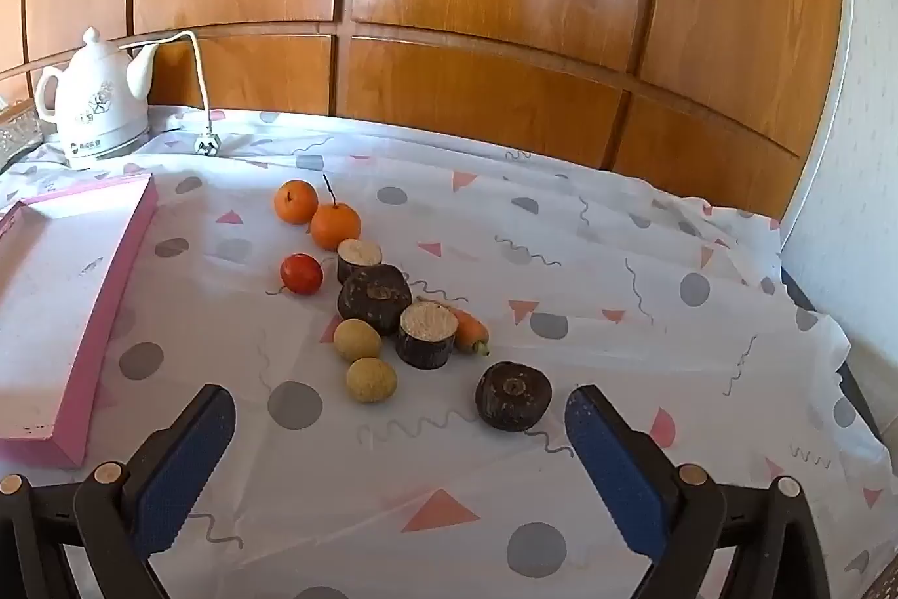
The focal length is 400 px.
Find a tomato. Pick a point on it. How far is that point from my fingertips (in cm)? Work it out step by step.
Where the fingertips would meet: pixel (402, 378), depth ~ 12.9 cm
Tomato: pixel (300, 273), depth ~ 26.8 cm
Forward = object depth - fingertip depth = 26.8 - 12.9 = 13.9 cm
Right of the fingertips ~ -6.8 cm
Down from the fingertips ~ -3.3 cm
Total distance = sqrt(forward**2 + right**2 + down**2) = sqrt(13.9**2 + (-6.8)**2 + (-3.3)**2) = 15.8 cm
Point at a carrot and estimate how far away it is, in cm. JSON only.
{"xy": [471, 335], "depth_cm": 24.4}
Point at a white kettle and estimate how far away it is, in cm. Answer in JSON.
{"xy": [103, 86], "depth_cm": 38.7}
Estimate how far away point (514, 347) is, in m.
0.26
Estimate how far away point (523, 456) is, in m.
0.19
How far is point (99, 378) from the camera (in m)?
0.19
